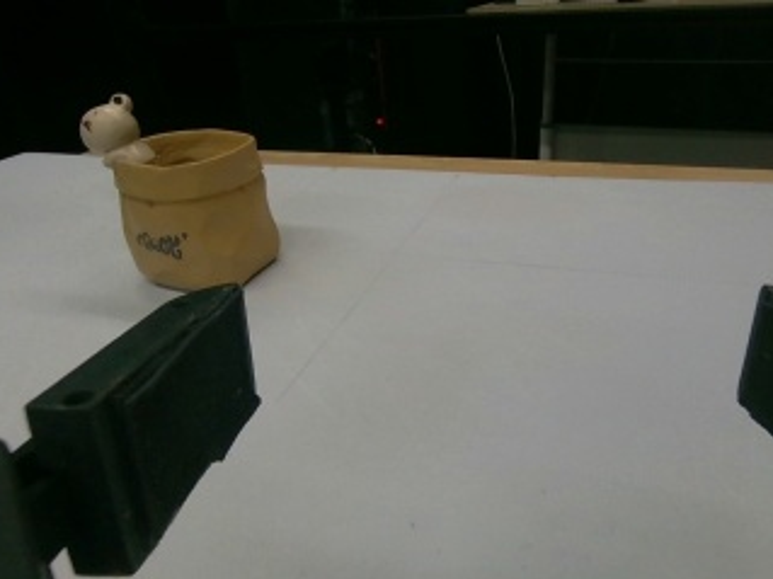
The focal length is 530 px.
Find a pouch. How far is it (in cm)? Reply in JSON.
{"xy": [195, 207], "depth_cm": 27.4}
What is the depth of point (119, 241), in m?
0.37
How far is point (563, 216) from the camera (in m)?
0.37
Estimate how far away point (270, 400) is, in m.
0.23
